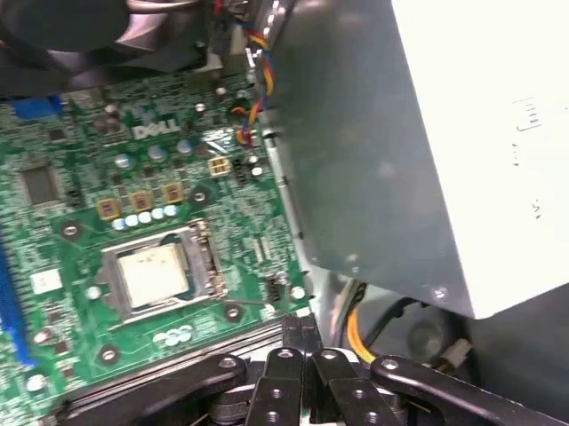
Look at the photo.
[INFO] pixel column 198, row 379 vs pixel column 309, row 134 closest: Pixel column 198, row 379.
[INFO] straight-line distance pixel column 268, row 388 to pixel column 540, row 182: 9.5 centimetres.
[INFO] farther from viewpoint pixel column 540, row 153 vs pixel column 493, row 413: Pixel column 540, row 153.
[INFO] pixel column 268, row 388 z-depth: 8.9 centimetres.
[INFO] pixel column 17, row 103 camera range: 18.3 centimetres.
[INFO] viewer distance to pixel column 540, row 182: 10.1 centimetres.
